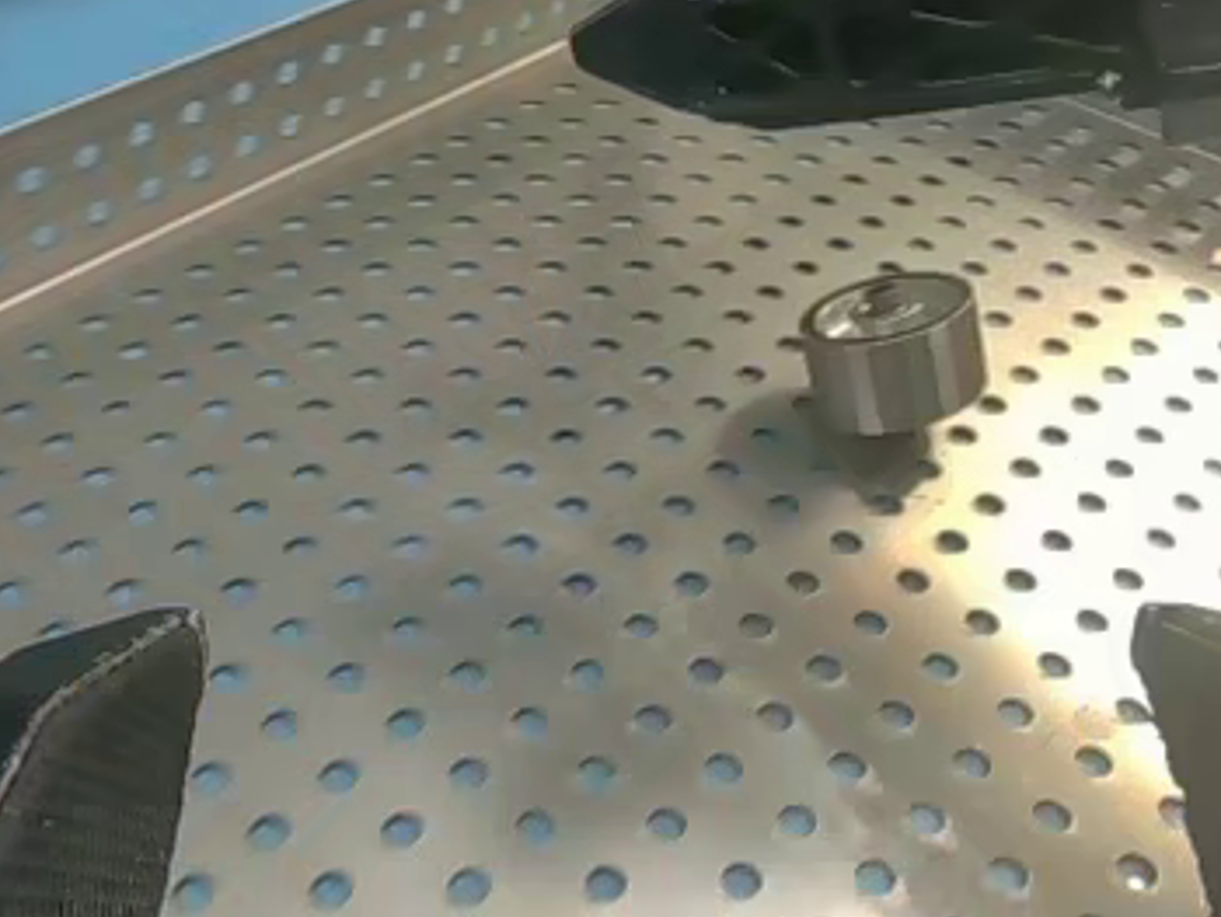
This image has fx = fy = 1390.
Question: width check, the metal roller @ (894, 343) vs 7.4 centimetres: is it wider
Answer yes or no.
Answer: No

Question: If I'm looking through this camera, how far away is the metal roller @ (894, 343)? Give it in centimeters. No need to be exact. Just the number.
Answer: 27

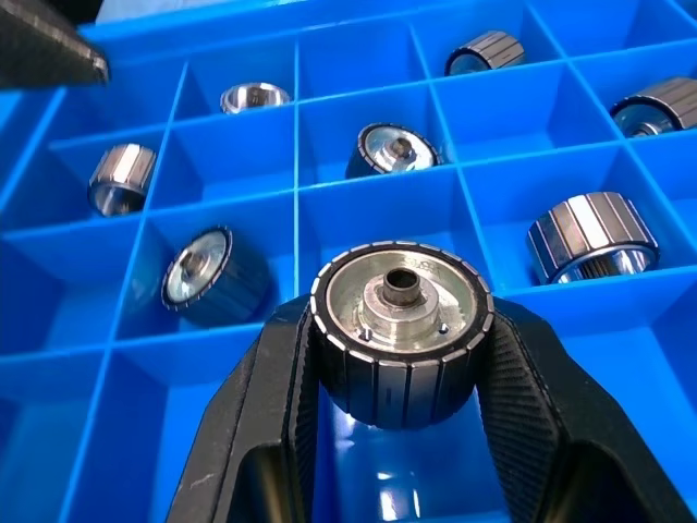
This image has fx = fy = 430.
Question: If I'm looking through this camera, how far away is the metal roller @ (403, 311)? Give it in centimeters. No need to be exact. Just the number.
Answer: 8

